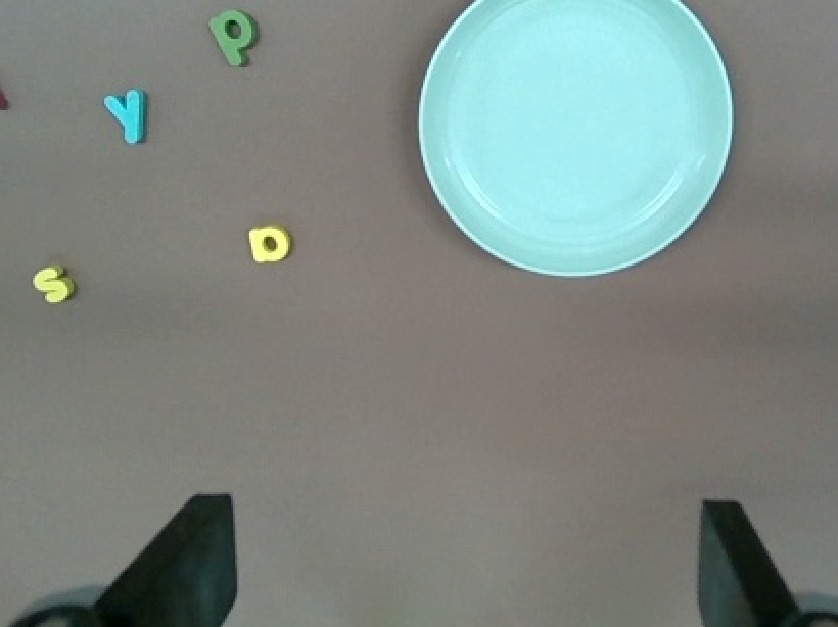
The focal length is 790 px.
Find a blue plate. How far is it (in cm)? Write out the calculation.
Pixel: (577, 113)
Opposite edges: (420, 119), (732, 119)
Size in pixels = 732 − 420 = 312 px
True size ≈ 19.7 cm
Distance = focal length × true size / size in pixels = 790 × 19.7 / 312 = 49.9 cm
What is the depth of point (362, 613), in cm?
63.9
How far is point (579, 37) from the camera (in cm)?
50.2
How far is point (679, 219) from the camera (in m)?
0.522
